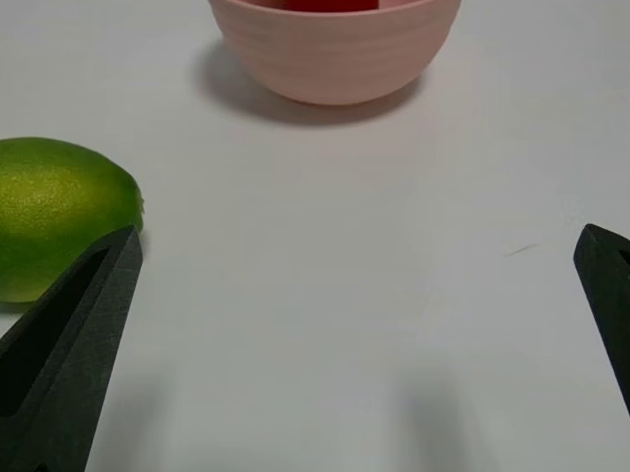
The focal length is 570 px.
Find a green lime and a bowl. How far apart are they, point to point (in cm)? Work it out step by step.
Green lime: at (25, 196), depth ≈ 21.1 cm
Bowl: at (327, 58), depth ≈ 28.6 cm
Gap in the image plane ≈ 13.9 cm
Depth gap = 28.6 - 21.1 = 7.5 cm
Distance = sqrt(gap in the image plane^2 + depth gap^2) = sqrt(13.9^2 + 7.5^2) = 15.8 cm
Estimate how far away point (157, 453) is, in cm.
19.8
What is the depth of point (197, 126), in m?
0.344
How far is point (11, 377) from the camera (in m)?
0.083
